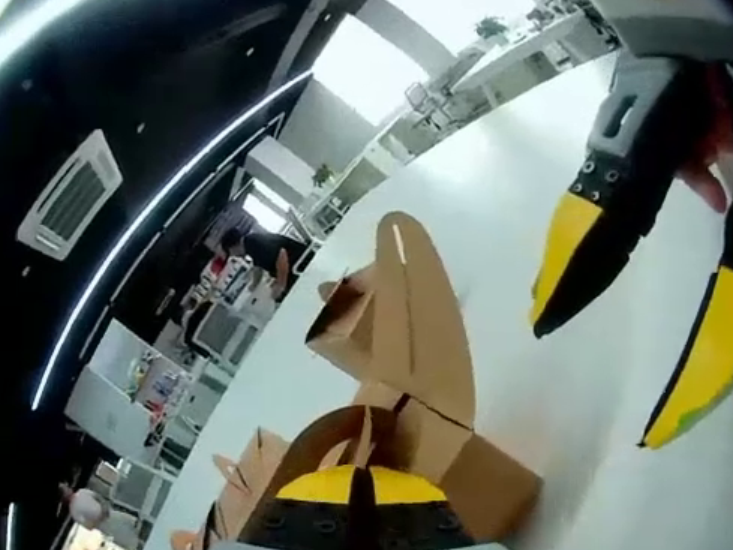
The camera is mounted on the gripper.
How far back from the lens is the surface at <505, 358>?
Roughly 22.0 centimetres.
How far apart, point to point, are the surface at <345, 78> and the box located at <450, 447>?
Roughly 504.4 centimetres.
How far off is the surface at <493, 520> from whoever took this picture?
Roughly 11.7 centimetres.
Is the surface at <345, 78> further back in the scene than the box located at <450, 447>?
Yes.
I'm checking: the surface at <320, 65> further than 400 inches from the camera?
No.
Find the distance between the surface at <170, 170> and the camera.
Roughly 312.9 centimetres.
